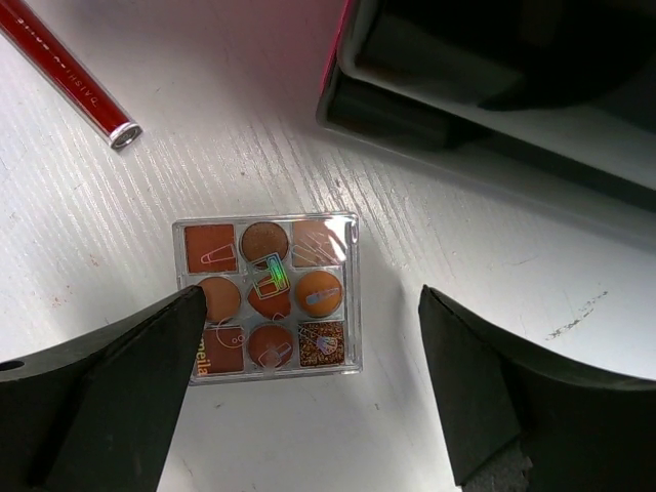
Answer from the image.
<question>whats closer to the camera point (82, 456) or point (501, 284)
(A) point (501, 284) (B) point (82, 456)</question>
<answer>B</answer>
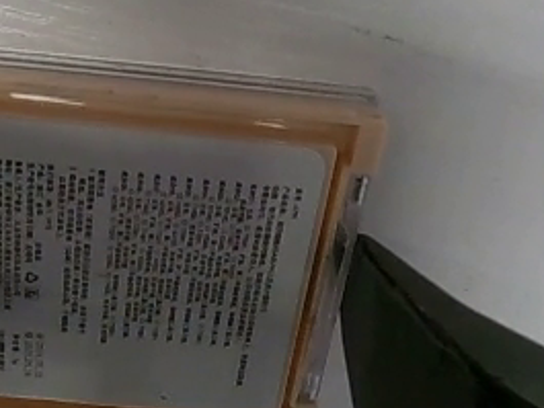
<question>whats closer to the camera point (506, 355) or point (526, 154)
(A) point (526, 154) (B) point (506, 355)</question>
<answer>B</answer>
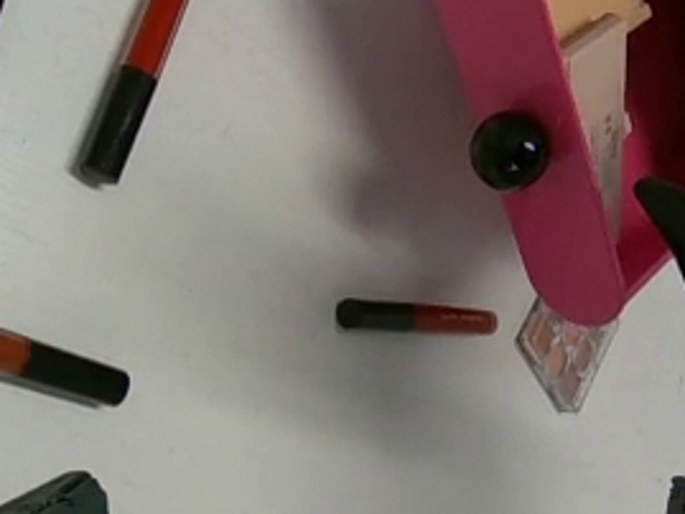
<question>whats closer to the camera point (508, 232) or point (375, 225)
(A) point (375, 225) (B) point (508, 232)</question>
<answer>A</answer>
